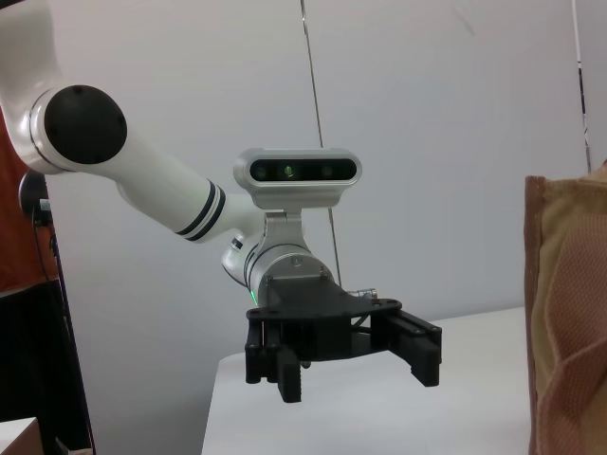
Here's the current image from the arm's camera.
nearer of the spot at (481, 109) and the spot at (26, 252): The spot at (481, 109).
foreground pick, the spot at (441, 427) vs the spot at (90, 226): The spot at (441, 427).
the spot at (441, 427)–the spot at (90, 226) distance: 54.1 centimeters.
